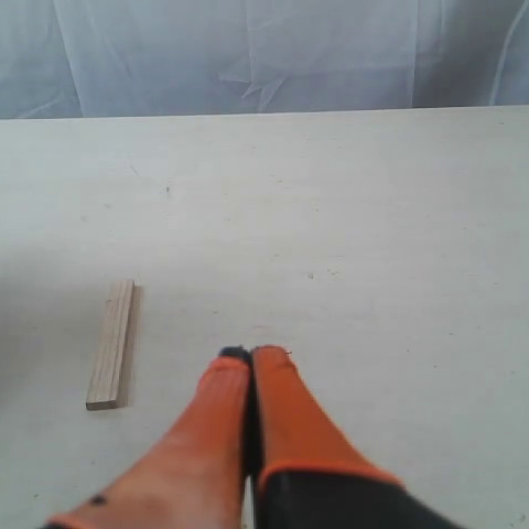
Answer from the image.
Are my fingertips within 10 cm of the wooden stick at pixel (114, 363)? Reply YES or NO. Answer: NO.
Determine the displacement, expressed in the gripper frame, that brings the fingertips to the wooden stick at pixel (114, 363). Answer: Left: 8.4 cm; down: 11.4 cm; forward: 18.8 cm.
